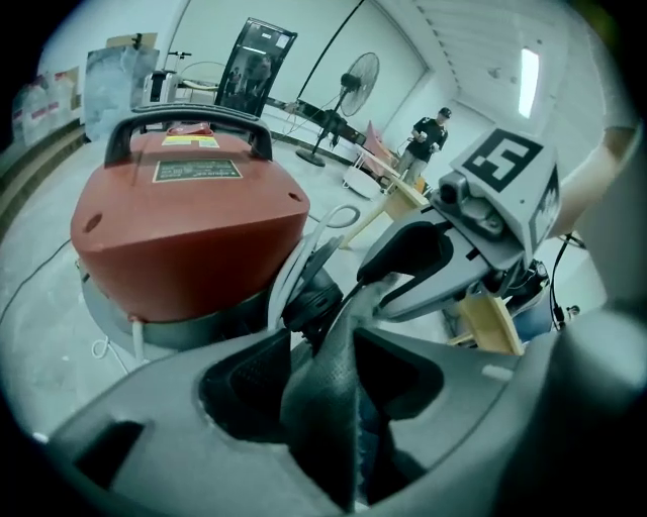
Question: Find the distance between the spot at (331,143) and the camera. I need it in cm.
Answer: That's 221 centimetres.

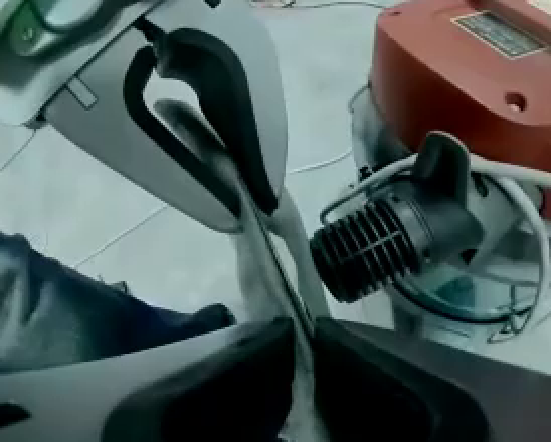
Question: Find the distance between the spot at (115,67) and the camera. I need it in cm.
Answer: That's 10 centimetres.

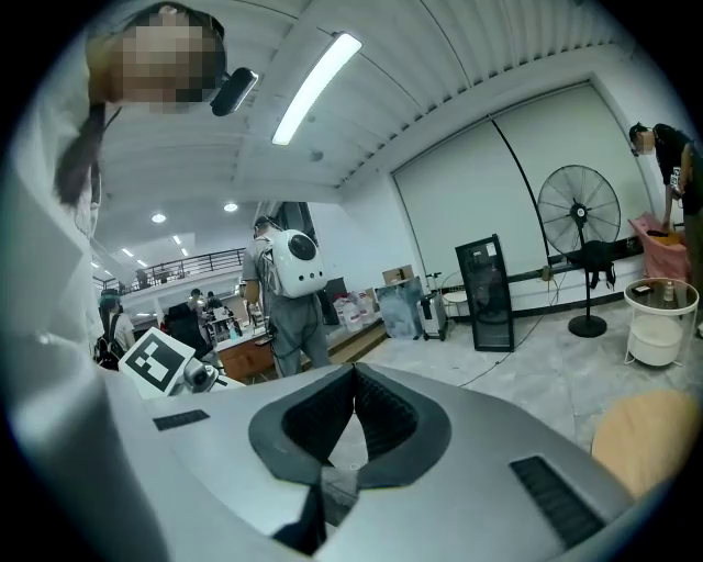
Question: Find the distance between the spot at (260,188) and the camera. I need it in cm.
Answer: That's 217 centimetres.

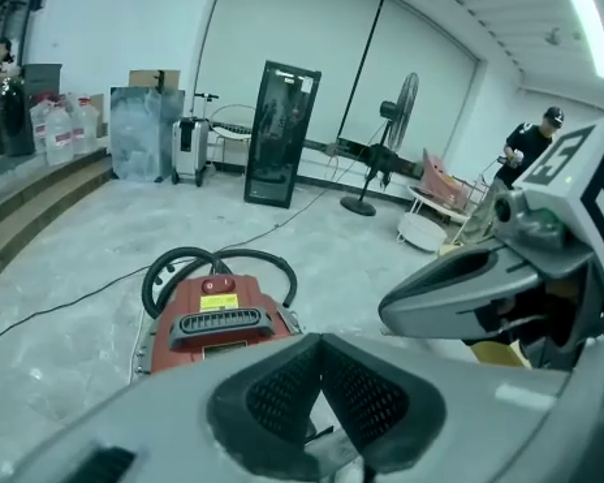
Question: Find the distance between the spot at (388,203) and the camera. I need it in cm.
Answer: That's 260 centimetres.

